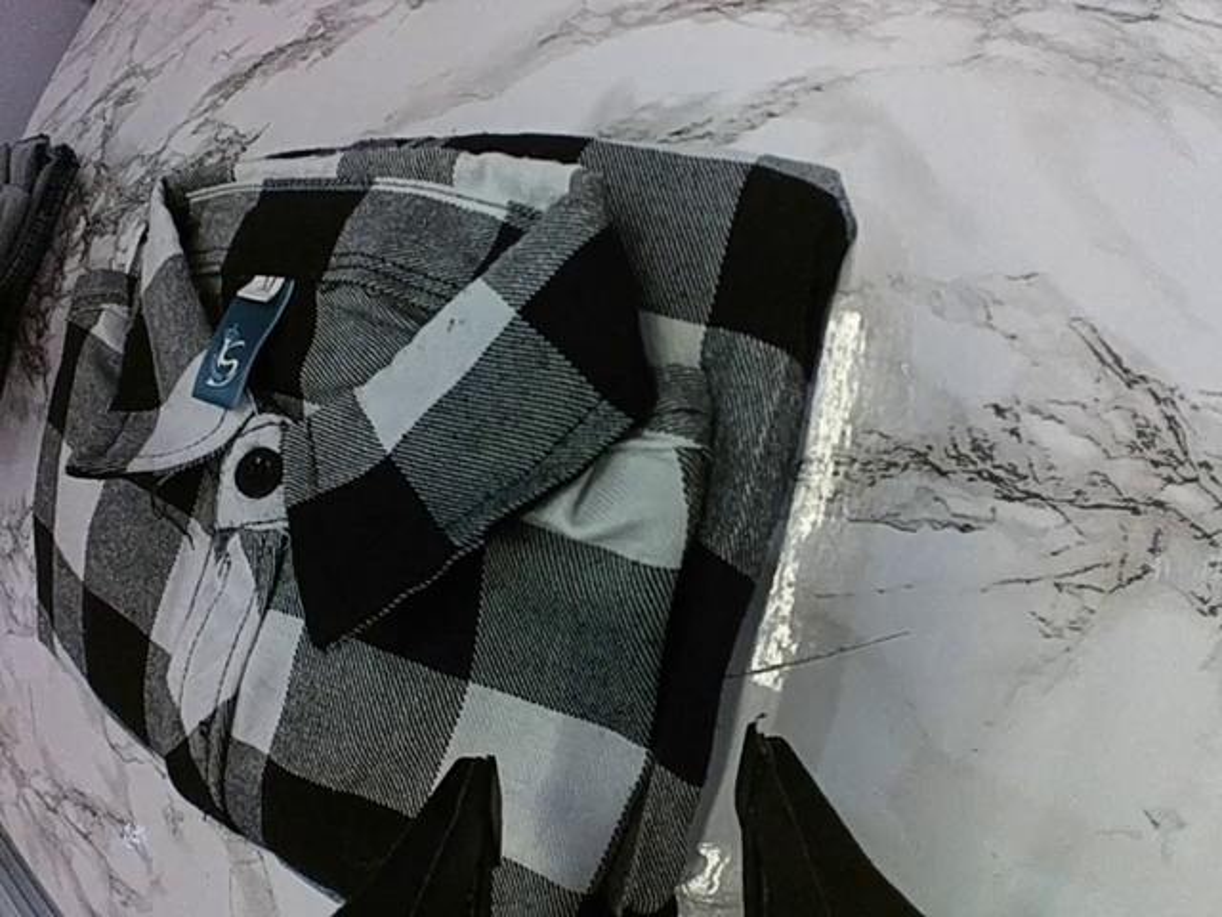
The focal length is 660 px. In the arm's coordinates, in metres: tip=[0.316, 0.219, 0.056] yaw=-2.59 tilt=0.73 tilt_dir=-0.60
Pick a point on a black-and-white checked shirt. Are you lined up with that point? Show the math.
Black-and-white checked shirt: at (472, 524)
Going straight down, the gripper lands at: (644, 753)
Error right in the image ≈ -0.026 m
Error up in the image ≈ 0.043 m
Image right, in the arm's axes = (cos(yaw), sin(yaw)) = (cos(-2.59), sin(-2.59)) = (-0.852, -0.524)
Image up, in the arm's axes = (-sin(yaw), cos(yaw)) = (0.524, -0.852)
Move = error right × image right + error up × image up = -0.026 × (-0.852, -0.524) + 0.043 × (0.524, -0.852) = (0.045, -0.023) m
Goal = tip + move = (0.316, 0.219) + (0.045, -0.023) = (0.361, 0.196) m
Distance to move = √(0.045² + (-0.023)²) = 0.051 m
Lined up (within 0.02 m)? 0.051 ≥ 0.02, so no
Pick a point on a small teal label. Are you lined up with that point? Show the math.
Small teal label: at (249, 323)
Going straight down, the gripper lands at: (644, 753)
Error right in the image ≈ -0.091 m
Error up in the image ≈ 0.094 m
Image right, in the arm's axes = (cos(yaw), sin(yaw)) = (cos(-2.59), sin(-2.59)) = (-0.852, -0.524)
Image up, in the arm's axes = (-sin(yaw), cos(yaw)) = (0.524, -0.852)
Move = error right × image right + error up × image up = -0.091 × (-0.852, -0.524) + 0.094 × (0.524, -0.852) = (0.127, -0.032) m
Goal = tip + move = (0.316, 0.219) + (0.127, -0.032) = (0.443, 0.187) m
Distance to move = √(0.127² + (-0.032)²) = 0.131 m
Lined up (within 0.02 m)? 0.131 ≥ 0.02, so no
